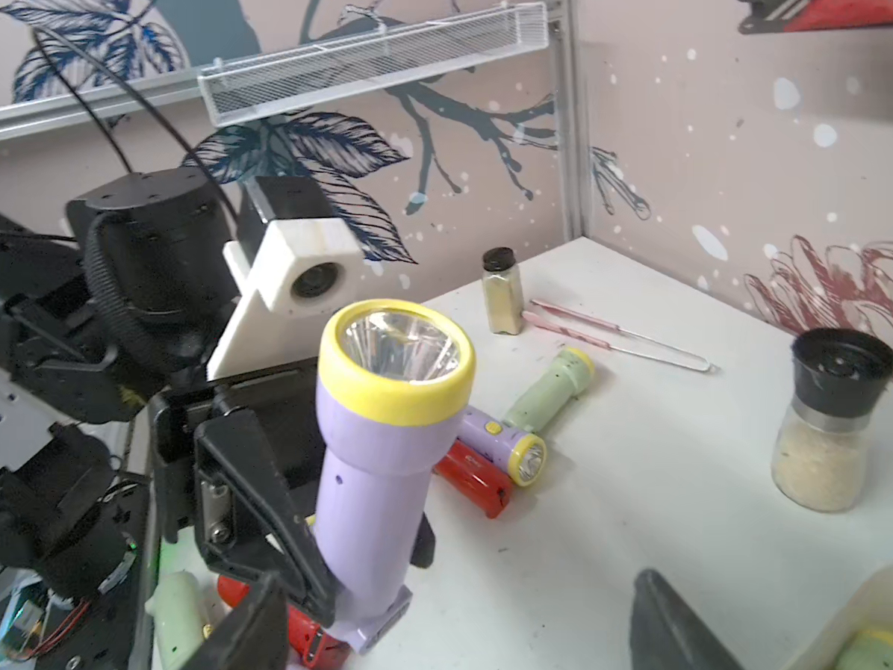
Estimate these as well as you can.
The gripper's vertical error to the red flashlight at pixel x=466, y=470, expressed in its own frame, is 0.24 m down.
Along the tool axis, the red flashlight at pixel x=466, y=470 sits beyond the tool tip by 0.29 m.
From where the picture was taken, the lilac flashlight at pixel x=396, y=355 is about 0.15 m away.
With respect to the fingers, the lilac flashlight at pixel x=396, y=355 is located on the left.
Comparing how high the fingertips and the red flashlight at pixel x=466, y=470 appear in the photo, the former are lower.
